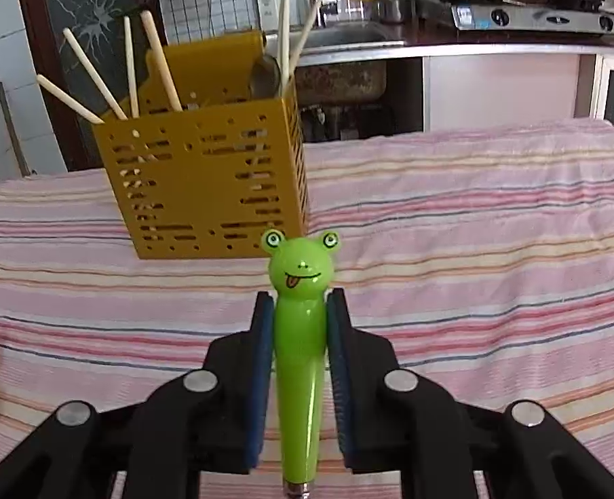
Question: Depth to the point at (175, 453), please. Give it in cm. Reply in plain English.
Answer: The scene depth at the point at (175, 453) is 6.1 cm.

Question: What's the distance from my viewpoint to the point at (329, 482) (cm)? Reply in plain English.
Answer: The range from the camera to the point at (329, 482) is 18.5 cm.

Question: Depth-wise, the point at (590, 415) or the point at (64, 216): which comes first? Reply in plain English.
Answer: Checking the point at (590, 415) against the point at (64, 216), the one with less depth is the point at (590, 415).

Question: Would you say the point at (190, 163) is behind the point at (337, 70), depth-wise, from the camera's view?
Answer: No

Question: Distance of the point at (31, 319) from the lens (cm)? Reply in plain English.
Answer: From the viewpoint of this photo, the point at (31, 319) is 29.0 cm away.

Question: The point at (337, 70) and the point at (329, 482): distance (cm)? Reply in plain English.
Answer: The straight-line distance between the point at (337, 70) and the point at (329, 482) is 102.1 cm.

